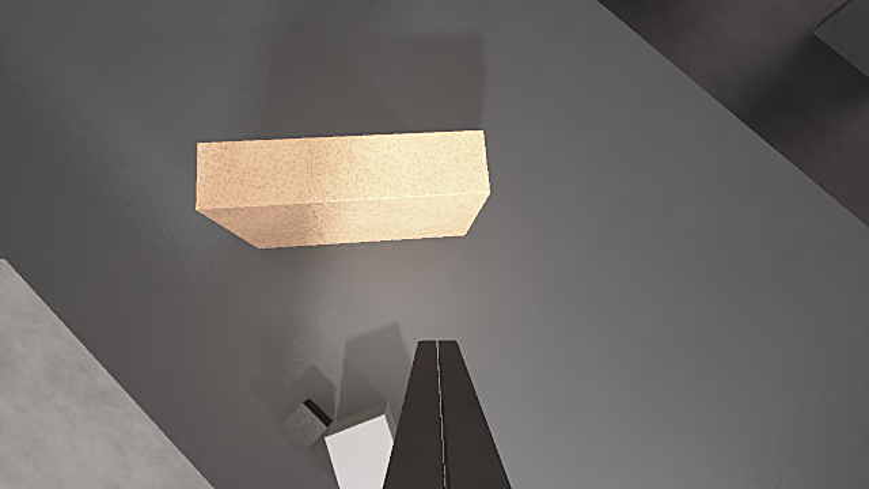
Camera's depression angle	77 deg
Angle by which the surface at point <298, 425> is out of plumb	90 deg
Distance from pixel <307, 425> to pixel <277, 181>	23 cm
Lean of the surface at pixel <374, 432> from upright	90 deg
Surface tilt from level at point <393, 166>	0 deg
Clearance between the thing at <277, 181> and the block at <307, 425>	16 cm
